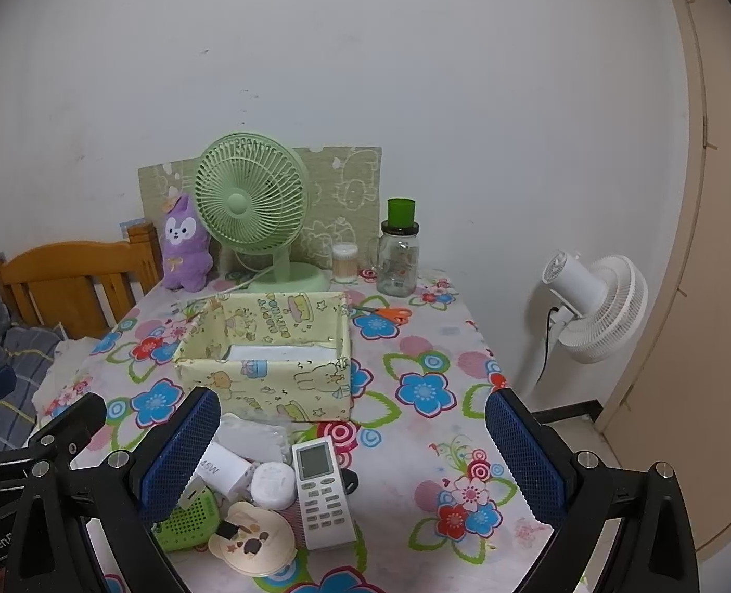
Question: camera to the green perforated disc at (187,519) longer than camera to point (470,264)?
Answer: No

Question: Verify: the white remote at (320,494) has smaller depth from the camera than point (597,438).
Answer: Yes

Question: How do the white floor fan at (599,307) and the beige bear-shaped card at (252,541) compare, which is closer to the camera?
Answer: The beige bear-shaped card

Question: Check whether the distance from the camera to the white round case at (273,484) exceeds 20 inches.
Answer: No

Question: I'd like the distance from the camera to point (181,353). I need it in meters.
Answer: 0.317 meters

